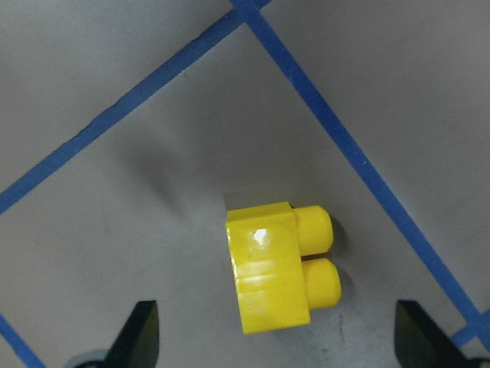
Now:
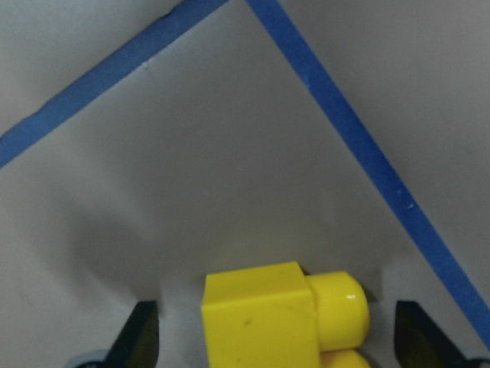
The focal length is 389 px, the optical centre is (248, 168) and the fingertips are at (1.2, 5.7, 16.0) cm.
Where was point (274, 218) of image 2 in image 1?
[272, 172]
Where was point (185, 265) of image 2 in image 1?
[215, 204]
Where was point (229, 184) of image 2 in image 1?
[241, 149]
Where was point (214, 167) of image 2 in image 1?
[231, 139]
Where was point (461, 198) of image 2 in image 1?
[399, 157]
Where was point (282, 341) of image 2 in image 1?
[276, 245]
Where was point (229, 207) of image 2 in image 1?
[242, 165]
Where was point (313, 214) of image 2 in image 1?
[298, 169]
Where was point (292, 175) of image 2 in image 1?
[283, 142]
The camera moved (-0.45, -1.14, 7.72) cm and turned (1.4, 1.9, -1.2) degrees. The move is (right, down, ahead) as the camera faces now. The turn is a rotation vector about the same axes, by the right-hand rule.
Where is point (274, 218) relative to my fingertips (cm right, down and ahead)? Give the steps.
Same point in image 1: (272, 172)
Lens distortion: small
Without the rotation = (272, 172) rotated by (-1.4, -1.9, 1.2) degrees = (259, 182)
Disparity in y = 182 - 218 = -36 px
Pixels from centre = 182 - 168 = 14 px
Depth = (focal length × move down - pixels from centre × move ahead) / disparity = (389 × (-1.14) - 14 × 7.72) / (-36) = (-443.46 - 108.08) / (-36) = -551.54 / (-36) = 15.3 cm
Right of the camera = (x - centre x) × depth / focal length = (274 - 248) × 15.3 / 389 = 1.0 cm
Down from the camera = (y - centre y) × depth / focal length = (218 - 168) × 15.3 / 389 = 2.0 cm
Offset = (right, down, depth) - fingertips = (1.0, 2.0, 15.3) - (1.2, 5.7, 16.0) = (-0.2, -3.7, -0.7) cm
Between the fingers? no
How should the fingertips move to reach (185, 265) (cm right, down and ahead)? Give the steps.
Same point in image 1: (215, 204)
Lens distortion: small
Without the rotation = (215, 204) rotated by (-1.4, -1.9, 1.2) degrees = (201, 213)
Disparity in y = 213 - 265 = -52 px
Pixels from centre = 213 - 168 = 45 px
Depth = (focal length × move down - pixels from centre × move ahead) / disparity = (389 × (-1.14) - 45 × 7.72) / (-52) = (-443.46 - 347.4) / (-52) = -790.86 / (-52) = 15.2 cm
Right of the camera = (x - centre x) × depth / focal length = (185 - 248) × 15.2 / 389 = -2.5 cm
Down from the camera = (y - centre y) × depth / focal length = (265 - 168) × 15.2 / 389 = 3.8 cm
Offset = (right, down, depth) - fingertips = (-2.5, 3.8, 15.2) - (1.2, 5.7, 16.0) = (-3.7, -1.9, -0.8) cm
Between the fingers? no
